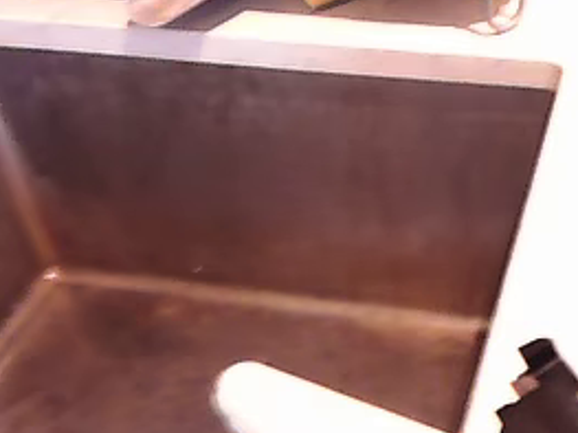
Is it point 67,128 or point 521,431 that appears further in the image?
point 67,128

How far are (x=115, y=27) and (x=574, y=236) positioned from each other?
34.1 cm

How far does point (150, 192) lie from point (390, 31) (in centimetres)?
21.9

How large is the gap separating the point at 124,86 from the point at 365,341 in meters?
0.232

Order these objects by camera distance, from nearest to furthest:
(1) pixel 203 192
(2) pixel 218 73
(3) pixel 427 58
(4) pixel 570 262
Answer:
(4) pixel 570 262 → (3) pixel 427 58 → (2) pixel 218 73 → (1) pixel 203 192

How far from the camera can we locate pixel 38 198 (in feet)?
2.491

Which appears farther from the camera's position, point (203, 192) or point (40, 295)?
point (40, 295)

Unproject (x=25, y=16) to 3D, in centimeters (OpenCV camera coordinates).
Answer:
(-16.3, -12.5, 67.1)

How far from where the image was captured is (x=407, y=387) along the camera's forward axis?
0.650m

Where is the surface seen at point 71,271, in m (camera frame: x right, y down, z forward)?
(-0.163, 0.043, 0.791)

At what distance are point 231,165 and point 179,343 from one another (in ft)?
0.450

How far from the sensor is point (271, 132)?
64.8 cm

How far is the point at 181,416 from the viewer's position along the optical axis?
66.5cm

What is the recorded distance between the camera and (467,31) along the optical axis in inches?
22.97

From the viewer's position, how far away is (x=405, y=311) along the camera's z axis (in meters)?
0.695

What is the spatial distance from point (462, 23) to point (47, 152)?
12.21 inches

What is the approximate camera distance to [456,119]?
590 mm

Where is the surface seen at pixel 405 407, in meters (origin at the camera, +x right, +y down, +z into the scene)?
(0.075, 0.125, 0.638)

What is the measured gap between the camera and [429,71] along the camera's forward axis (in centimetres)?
57.8

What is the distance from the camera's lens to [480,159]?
1.966ft

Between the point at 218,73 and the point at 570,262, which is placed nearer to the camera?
the point at 570,262

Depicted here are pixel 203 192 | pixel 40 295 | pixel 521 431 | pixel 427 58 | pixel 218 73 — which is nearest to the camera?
pixel 521 431

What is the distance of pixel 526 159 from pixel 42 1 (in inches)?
13.00
